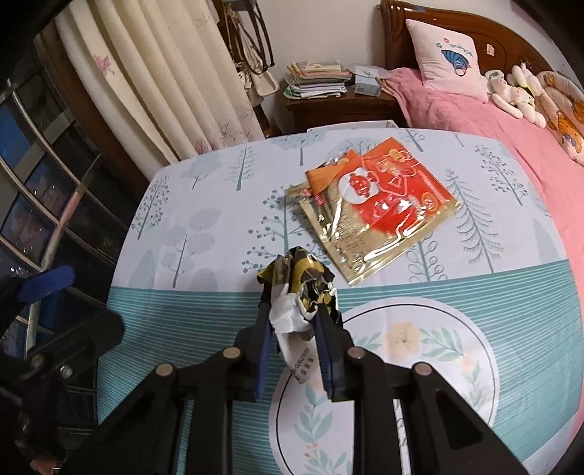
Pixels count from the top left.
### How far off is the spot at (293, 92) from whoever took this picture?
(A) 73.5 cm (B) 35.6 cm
(A)

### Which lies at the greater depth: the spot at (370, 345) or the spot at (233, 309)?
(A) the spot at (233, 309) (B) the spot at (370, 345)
(A)

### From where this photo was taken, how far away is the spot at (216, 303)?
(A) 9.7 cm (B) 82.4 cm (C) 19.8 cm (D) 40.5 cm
(C)

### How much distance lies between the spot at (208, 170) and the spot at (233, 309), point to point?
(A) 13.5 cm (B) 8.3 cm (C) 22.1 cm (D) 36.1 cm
(C)

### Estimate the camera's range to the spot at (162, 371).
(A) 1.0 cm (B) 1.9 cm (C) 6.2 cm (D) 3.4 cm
(C)

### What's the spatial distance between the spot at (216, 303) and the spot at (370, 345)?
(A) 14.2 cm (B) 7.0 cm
(A)

